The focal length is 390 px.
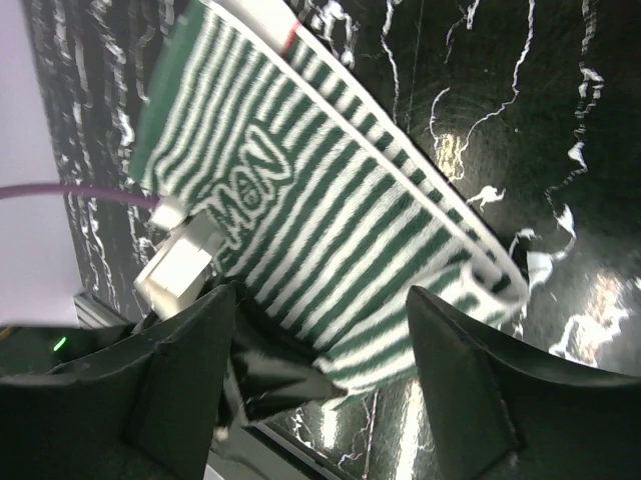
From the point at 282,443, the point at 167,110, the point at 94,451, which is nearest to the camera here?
the point at 94,451

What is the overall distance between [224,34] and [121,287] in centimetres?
42.6

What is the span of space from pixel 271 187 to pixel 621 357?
0.242 meters

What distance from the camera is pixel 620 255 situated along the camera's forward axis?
190 mm

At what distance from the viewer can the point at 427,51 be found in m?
0.220

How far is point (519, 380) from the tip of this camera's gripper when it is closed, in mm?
90

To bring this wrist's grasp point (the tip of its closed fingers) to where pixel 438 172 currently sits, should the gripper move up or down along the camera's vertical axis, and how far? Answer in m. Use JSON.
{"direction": "up", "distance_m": 0.063}

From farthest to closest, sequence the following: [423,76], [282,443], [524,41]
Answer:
[282,443], [423,76], [524,41]

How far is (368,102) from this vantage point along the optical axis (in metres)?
0.248

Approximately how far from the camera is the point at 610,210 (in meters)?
0.188

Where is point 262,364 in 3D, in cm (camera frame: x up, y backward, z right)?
(-8.5, -27.7, -4.4)

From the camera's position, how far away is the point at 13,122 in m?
0.576

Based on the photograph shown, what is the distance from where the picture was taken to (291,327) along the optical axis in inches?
12.90

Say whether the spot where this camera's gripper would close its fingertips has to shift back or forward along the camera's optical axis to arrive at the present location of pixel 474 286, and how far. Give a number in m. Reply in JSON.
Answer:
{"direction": "forward", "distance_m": 0.075}

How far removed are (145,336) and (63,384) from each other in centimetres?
3.9

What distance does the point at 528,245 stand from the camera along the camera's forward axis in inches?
8.47

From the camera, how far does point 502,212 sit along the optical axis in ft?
0.719

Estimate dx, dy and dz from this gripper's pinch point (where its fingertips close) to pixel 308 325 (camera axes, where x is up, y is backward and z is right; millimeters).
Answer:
(-46, -168, -11)

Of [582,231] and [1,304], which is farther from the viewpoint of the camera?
[1,304]

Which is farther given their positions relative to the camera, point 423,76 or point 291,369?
point 291,369

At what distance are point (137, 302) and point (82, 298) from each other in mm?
223

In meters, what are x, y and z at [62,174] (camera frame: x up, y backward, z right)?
(0.109, -0.604, -0.408)

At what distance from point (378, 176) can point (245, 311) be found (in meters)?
0.137

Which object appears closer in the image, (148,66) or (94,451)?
(94,451)

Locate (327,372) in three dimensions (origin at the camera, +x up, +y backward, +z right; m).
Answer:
(-0.098, -0.299, 0.002)

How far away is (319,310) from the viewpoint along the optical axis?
0.307m

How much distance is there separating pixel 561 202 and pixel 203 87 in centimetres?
27.8
